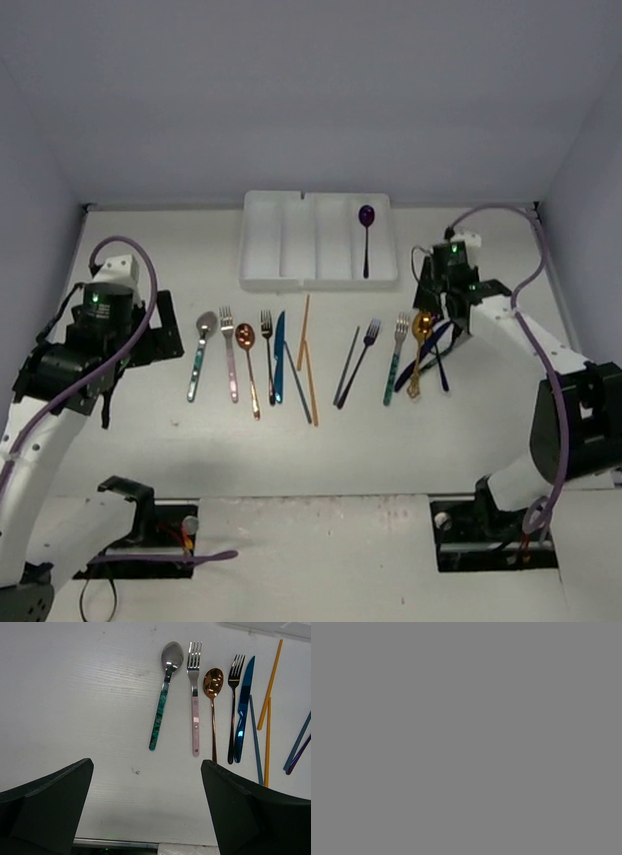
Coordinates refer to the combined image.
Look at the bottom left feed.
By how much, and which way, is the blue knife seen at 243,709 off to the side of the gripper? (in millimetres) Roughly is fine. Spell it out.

Right: one hundred eighty-three millimetres

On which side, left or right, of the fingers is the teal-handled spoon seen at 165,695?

Right

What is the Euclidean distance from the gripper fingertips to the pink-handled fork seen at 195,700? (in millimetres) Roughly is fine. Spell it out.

Two hundred forty-nine millimetres

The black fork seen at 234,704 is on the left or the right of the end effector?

Right

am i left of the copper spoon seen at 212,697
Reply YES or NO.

YES

